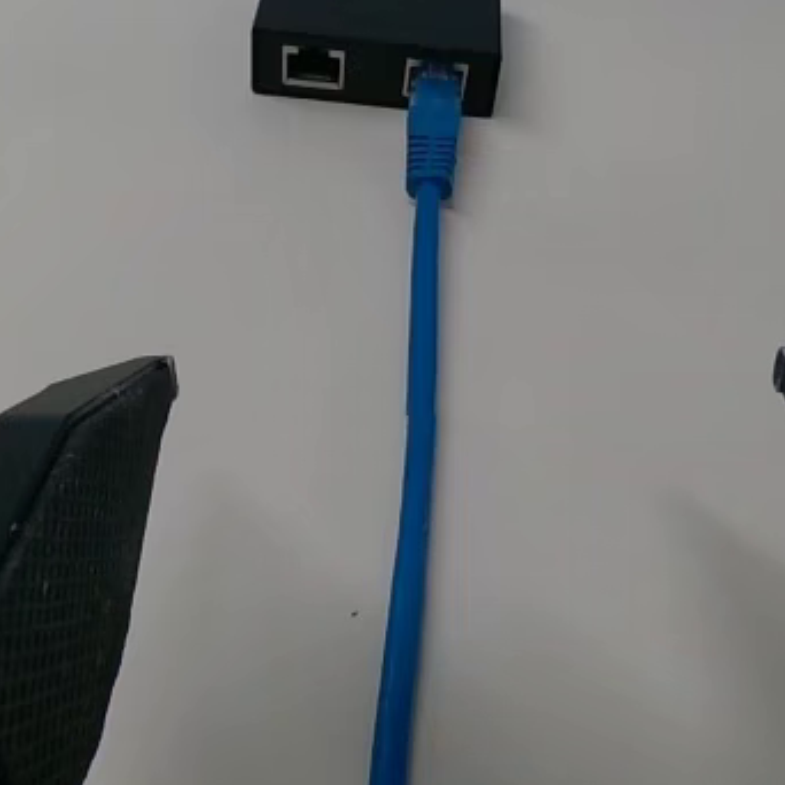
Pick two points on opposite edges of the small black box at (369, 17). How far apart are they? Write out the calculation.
Actual span ≈ 5.3 cm
Opposite edges: (260, 6), (500, 32)
Span in pixels = sqrt((500 - 260)^2 + (32 - 6)^2) = 241 px
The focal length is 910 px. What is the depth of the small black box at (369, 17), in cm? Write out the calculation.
Depth = focal length * actual span / span in pixels = 910 * 5.3 / 241 = 20.0 cm
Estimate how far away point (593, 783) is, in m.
0.117
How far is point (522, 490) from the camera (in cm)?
14.5
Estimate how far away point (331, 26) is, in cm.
19.5
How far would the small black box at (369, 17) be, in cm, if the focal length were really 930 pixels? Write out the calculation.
Depth = focal length * actual span / span in pixels = 930 * 5.3 / 241 = 20.5 cm
